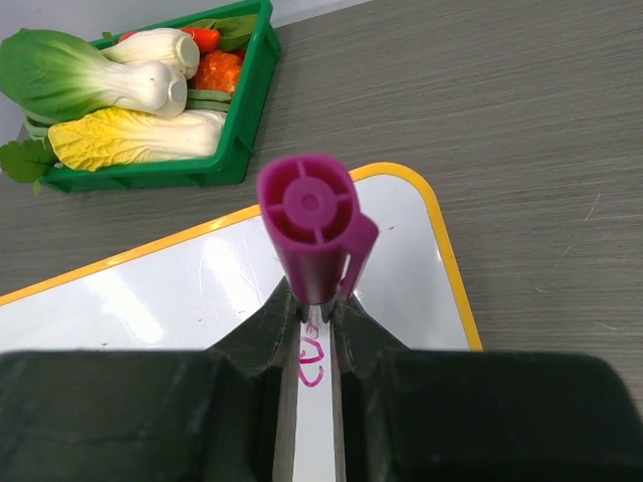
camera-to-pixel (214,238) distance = 20.5 centimetres
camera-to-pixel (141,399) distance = 3.2 centimetres
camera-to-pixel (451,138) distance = 37.9 centimetres
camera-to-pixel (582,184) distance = 31.7 centimetres
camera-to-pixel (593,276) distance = 29.0 centimetres
